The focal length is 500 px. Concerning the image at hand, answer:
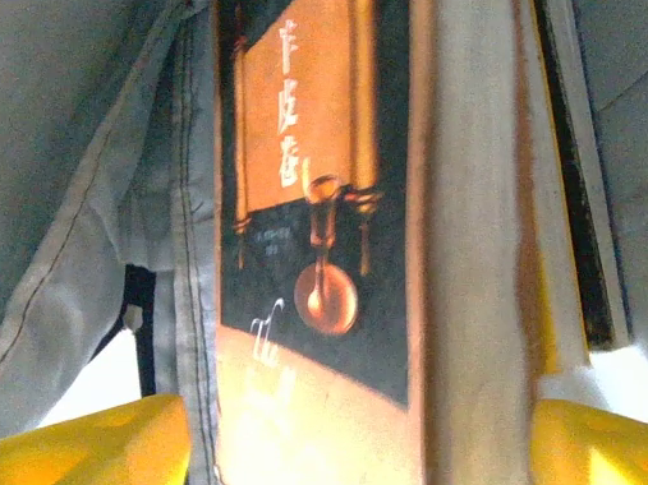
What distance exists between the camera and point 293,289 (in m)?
0.143

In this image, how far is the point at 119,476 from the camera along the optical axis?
0.237 ft

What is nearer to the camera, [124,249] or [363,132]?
[363,132]

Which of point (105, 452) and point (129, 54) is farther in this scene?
point (129, 54)

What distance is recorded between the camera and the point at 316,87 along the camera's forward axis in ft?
0.440

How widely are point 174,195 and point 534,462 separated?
23.7 centimetres

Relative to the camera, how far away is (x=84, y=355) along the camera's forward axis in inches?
9.23

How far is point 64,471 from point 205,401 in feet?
0.604

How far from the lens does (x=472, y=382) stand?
94 millimetres

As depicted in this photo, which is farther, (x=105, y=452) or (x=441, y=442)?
(x=441, y=442)

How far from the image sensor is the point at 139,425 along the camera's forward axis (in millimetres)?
80

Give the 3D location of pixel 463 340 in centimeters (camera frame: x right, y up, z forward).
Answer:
(2.7, -1.9, 9.5)

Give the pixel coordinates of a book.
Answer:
(318, 175)

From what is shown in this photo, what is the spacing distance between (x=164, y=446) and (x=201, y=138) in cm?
22.4

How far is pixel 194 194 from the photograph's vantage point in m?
0.281

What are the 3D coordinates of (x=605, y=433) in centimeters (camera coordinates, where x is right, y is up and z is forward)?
(4.2, -2.9, 7.3)

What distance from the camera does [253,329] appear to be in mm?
167

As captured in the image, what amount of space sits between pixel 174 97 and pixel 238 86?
0.426 ft
